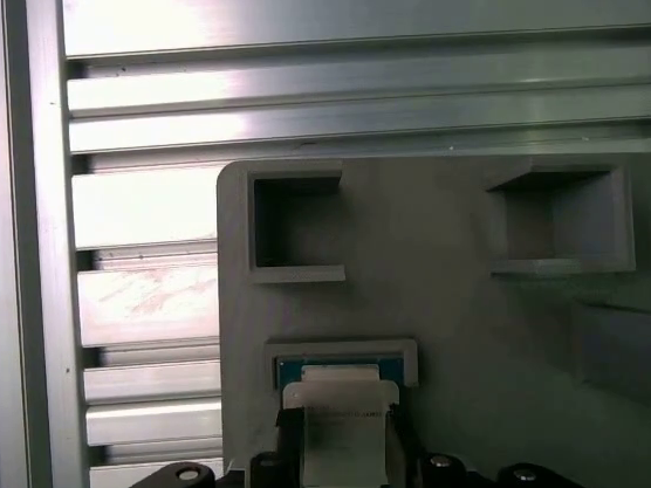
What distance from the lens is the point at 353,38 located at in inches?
7.66

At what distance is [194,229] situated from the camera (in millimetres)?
190

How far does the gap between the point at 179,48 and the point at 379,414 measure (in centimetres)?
16.6

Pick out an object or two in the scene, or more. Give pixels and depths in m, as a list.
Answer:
- cpu (341, 430): 0.166 m

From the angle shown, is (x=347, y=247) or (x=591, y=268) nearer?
(x=591, y=268)

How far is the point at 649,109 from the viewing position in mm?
199

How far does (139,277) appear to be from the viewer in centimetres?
18.9

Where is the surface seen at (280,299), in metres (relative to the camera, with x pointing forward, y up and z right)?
(0.184, -0.022, -0.018)

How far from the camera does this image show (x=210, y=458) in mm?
187

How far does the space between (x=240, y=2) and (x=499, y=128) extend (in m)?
0.12

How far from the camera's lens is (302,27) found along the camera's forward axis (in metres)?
0.19

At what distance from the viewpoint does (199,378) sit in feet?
0.62

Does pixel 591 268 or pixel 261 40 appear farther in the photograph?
pixel 261 40

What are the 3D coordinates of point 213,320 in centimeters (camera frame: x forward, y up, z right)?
(18.9, -3.1, -4.6)

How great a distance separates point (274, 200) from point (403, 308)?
6.6 cm

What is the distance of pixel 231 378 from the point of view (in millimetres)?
182

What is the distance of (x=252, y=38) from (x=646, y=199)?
0.18m
